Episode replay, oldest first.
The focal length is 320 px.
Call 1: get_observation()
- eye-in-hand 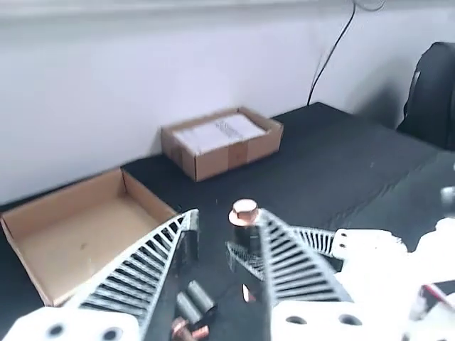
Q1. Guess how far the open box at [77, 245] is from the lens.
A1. It's 15.5 inches away.

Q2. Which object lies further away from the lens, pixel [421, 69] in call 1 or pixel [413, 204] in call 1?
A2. Pixel [421, 69] in call 1.

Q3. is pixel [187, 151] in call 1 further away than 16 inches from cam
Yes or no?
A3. Yes.

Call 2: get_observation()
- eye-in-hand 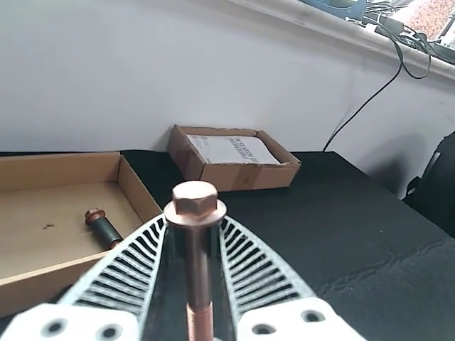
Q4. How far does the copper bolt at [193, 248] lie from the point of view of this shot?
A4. Looks like 4.5 inches.

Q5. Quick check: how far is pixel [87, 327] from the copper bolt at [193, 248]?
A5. Close to 2.0 inches.

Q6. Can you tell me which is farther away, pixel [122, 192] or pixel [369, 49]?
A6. My answer is pixel [369, 49].

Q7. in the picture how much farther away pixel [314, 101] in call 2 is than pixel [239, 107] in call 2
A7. Pixel [314, 101] in call 2 is 4.0 inches farther back.

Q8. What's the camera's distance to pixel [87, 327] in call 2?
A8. Approximately 2.7 inches.

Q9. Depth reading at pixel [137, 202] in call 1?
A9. Approximately 18.7 inches.

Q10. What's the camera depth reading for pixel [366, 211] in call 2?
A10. I'd say 25.7 inches.

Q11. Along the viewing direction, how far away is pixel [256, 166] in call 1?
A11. It's roughly 24.1 inches from the lens.

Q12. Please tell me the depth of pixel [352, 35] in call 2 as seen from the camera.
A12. Roughly 23.6 inches from the viewpoint.

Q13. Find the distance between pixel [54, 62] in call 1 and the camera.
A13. About 16.2 inches from the camera.

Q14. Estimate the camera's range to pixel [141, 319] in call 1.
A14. Roughly 3.1 inches from the viewpoint.

